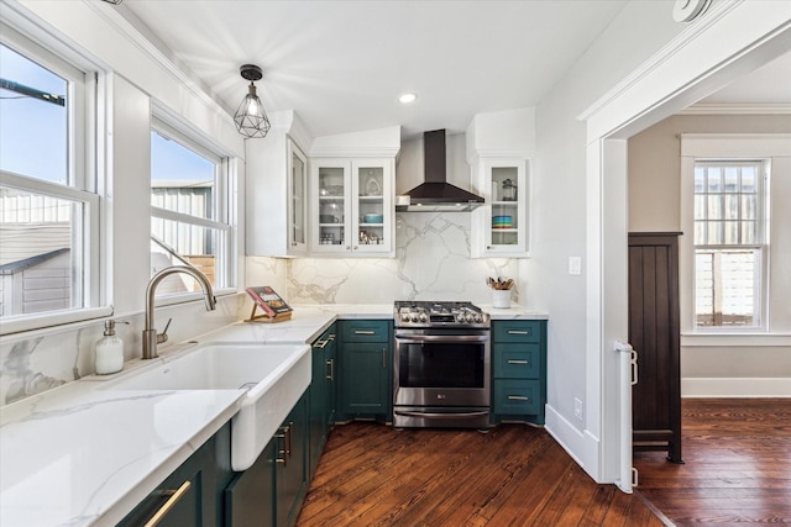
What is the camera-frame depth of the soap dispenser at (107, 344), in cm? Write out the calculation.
Edges: (109, 319), (109, 374)
Physical size parallel to the image plane ~ 20.4 cm
Apparent size = 374 - 319 = 55 px
Focal length ~ 340 px
Depth = focal length * physical size / apparent size = 340 * 20.4 / 55 = 126.1 cm
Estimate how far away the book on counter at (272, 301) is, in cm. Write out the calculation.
Edges: (246, 289), (292, 311)
Physical size parallel to the image plane ~ 35.7 cm
Apparent size = sqrt((292 - 246)**2 + (311 - 289)**2) = 51 px
Depth = focal length * physical size / apparent size = 340 * 35.7 / 51 = 238.0 cm
